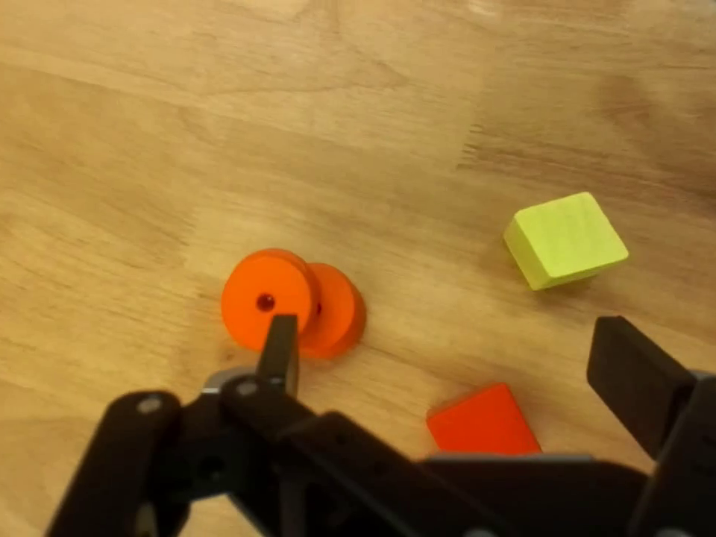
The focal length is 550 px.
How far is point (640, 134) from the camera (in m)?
0.234
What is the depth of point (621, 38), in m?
0.242
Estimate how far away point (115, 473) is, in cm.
8.9
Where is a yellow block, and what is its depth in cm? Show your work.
Location: (565, 245)
Opposite edges: (545, 203), (581, 277)
Size in the image = √((581 − 545)² + (277 − 203)²) = 82 px
True size ≈ 3.0 cm
Depth = focal length × true size ÷ size in the image = 550 × 3.0 ÷ 82 = 20.1 cm
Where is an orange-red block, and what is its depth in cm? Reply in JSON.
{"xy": [479, 426], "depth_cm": 19.6}
